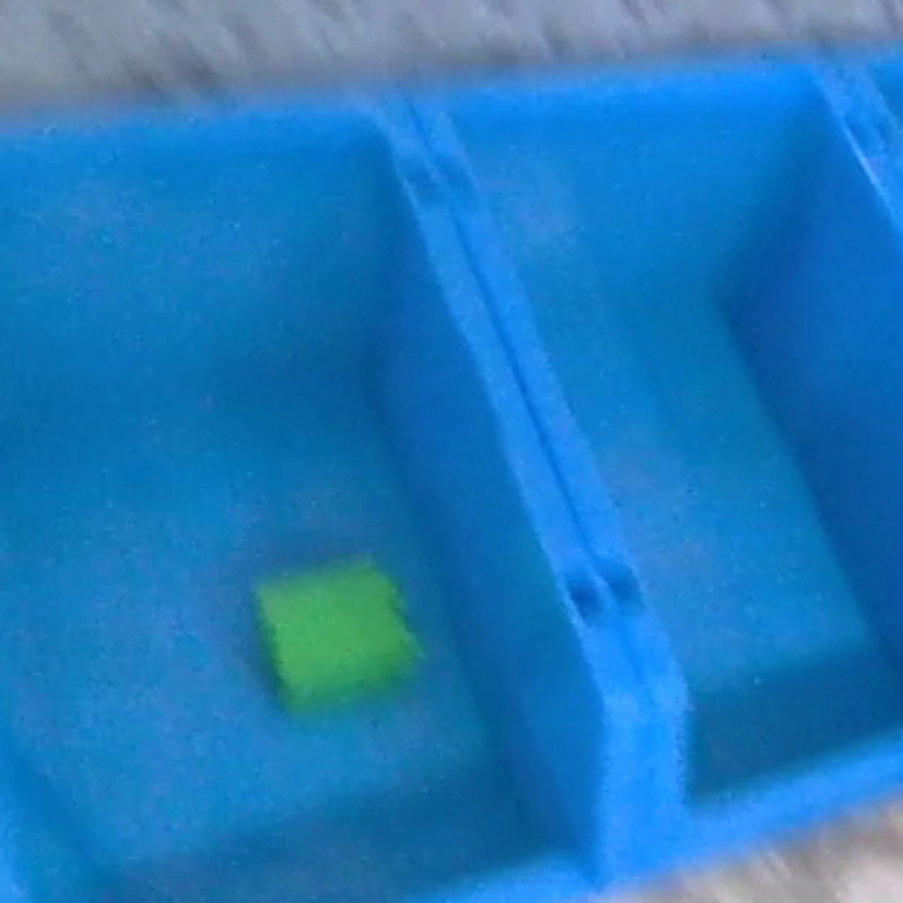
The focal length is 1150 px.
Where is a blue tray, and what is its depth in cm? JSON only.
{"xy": [126, 164], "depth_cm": 32.0}
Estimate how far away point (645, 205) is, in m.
0.413
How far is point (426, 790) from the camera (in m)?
0.367
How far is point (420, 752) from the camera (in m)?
0.372
